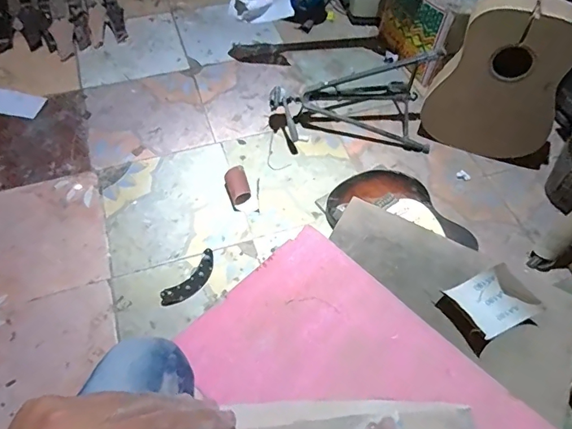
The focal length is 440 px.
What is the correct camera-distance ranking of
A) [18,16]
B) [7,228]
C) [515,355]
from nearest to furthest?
[515,355]
[7,228]
[18,16]

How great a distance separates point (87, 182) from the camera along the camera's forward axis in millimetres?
1362

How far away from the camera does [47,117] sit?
1.501m

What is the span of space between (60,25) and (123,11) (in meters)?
0.250

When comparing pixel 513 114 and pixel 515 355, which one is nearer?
pixel 515 355

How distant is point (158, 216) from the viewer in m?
1.317

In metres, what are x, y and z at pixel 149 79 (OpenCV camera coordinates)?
(-0.508, -0.505, 1.633)

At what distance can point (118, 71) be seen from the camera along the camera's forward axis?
164.0 centimetres

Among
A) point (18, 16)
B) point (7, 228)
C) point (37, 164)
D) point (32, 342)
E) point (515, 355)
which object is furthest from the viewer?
point (18, 16)

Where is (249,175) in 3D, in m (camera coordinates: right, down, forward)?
(-0.115, -0.125, 1.391)

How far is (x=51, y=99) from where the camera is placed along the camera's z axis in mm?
1536

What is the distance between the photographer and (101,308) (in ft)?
3.761

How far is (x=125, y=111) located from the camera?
153.6 centimetres

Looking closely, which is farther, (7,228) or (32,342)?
(7,228)

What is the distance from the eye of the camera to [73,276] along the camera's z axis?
1.198 metres

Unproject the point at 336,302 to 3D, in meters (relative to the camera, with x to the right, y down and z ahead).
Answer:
(0.086, 0.149, 0.740)

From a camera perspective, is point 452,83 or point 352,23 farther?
point 352,23

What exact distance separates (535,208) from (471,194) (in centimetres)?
20.0

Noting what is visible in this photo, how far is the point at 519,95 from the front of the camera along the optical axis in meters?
1.249

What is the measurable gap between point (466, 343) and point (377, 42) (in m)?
1.385

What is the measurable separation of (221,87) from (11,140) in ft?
2.352

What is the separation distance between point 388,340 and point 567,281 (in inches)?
32.77

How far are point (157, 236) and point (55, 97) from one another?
2.324 ft
